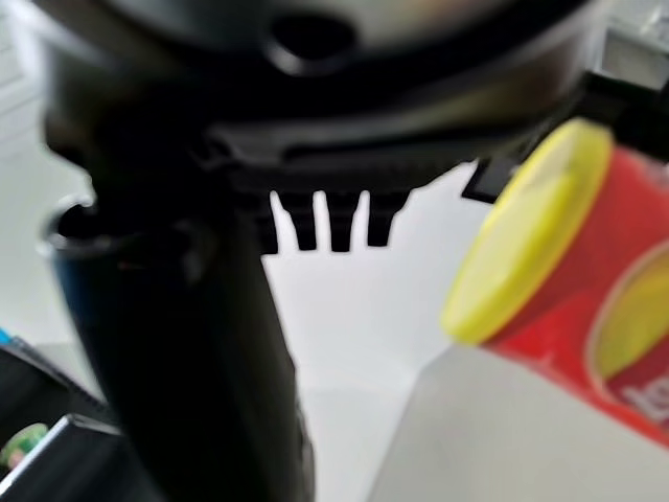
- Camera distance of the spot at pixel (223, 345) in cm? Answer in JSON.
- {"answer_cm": 6.7}
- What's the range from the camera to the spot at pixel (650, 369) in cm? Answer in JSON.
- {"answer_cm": 7.9}
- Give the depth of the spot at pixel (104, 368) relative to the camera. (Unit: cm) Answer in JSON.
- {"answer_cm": 5.9}
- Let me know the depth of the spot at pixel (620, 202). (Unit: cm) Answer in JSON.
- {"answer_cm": 7.7}
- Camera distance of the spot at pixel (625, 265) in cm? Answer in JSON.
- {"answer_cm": 7.8}
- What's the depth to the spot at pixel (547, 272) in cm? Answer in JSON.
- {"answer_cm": 8.5}
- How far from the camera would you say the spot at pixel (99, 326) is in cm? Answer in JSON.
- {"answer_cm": 5.6}
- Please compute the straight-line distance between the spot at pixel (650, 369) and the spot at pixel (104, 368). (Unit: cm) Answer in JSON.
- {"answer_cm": 12.5}
